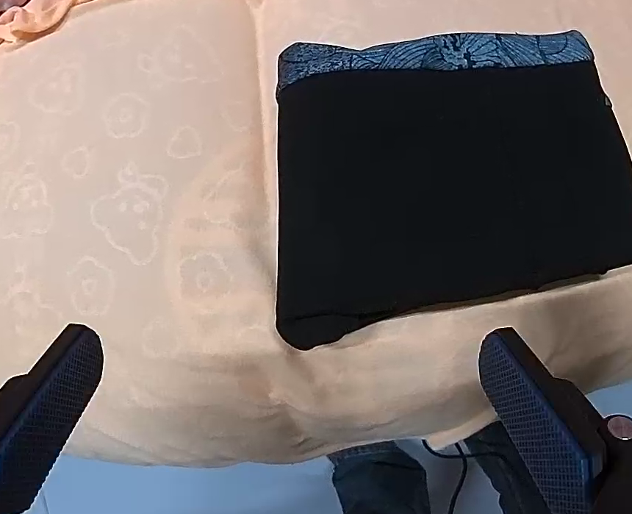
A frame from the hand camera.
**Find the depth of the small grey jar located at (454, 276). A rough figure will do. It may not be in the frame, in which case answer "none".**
none

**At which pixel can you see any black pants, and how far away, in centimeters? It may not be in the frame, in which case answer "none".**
(453, 189), 30 cm

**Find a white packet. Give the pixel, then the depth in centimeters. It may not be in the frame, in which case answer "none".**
none

